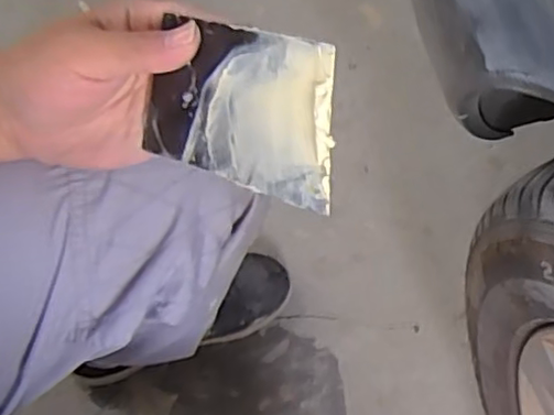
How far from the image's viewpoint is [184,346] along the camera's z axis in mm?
727

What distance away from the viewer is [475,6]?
32.1cm

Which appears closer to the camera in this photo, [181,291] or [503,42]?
[503,42]

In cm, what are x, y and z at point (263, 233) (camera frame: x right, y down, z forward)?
(-1.3, 3.3, 87.2)

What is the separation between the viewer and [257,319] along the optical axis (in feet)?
2.752

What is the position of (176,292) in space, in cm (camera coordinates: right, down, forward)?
(-6.0, 5.3, 44.2)

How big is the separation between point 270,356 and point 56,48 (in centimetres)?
56.5

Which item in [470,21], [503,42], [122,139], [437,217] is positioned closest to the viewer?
[503,42]

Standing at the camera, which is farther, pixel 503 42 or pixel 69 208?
pixel 69 208

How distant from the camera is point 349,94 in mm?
922

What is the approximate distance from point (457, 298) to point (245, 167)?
1.927 ft

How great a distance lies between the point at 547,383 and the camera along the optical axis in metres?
0.546

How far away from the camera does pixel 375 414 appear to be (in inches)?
31.75

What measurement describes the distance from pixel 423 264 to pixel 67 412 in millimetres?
452

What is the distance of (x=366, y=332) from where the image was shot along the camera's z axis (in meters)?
0.838

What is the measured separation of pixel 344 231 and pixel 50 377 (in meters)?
0.461

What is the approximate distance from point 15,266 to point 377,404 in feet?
1.664

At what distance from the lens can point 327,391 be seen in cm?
82.1

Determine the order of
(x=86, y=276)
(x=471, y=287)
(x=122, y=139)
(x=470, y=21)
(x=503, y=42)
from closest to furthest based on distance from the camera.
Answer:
1. (x=503, y=42)
2. (x=470, y=21)
3. (x=122, y=139)
4. (x=86, y=276)
5. (x=471, y=287)

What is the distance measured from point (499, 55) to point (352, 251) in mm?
581

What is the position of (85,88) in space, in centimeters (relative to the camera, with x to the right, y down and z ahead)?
(-8.9, -5.7, 34.3)

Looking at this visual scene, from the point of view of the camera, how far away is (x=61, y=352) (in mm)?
470

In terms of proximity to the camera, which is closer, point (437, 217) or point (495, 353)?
point (495, 353)
